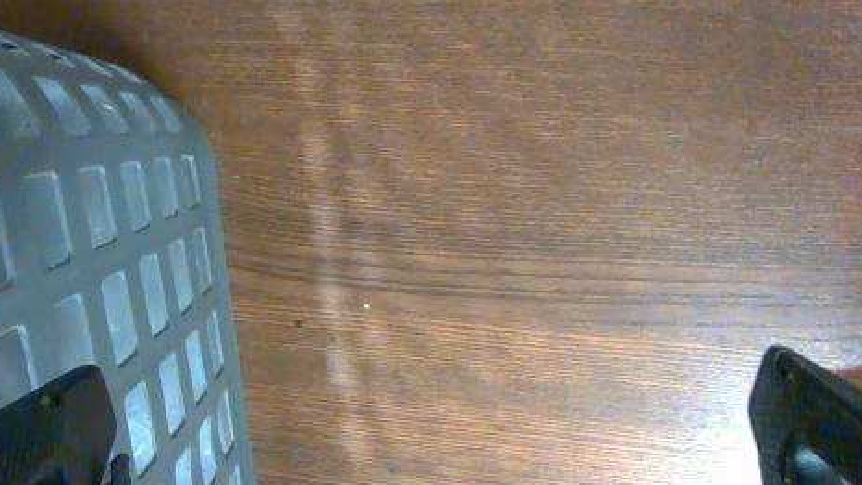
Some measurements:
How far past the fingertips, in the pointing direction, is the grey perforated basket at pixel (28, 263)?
5.3 cm
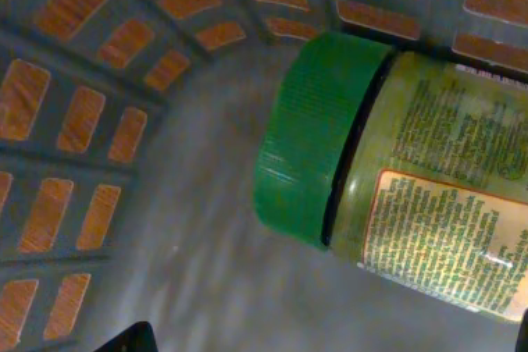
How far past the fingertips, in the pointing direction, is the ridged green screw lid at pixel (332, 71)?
4.6 cm
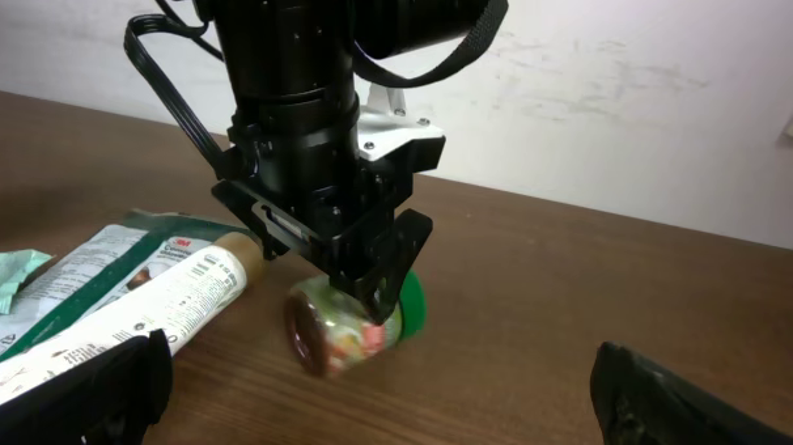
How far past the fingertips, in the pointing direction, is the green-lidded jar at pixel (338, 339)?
13.5 cm
